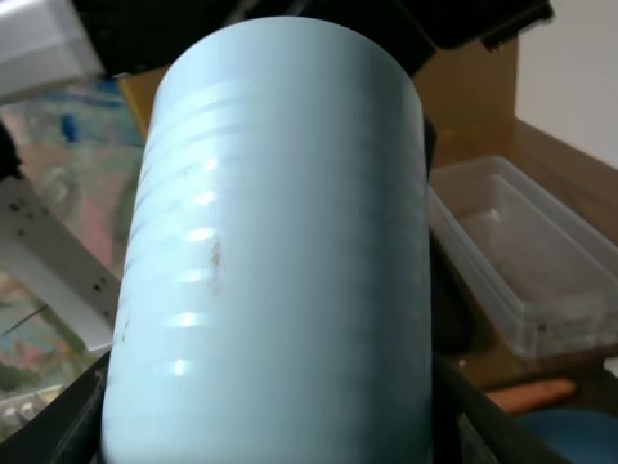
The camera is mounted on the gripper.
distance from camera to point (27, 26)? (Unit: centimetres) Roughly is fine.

22 cm

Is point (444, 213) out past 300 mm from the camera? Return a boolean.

true

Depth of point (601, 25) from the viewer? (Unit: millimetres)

702 mm

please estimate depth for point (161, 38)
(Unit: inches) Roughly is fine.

8 in

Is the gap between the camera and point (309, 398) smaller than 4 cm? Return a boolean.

false

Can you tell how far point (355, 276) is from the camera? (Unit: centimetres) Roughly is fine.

7 cm

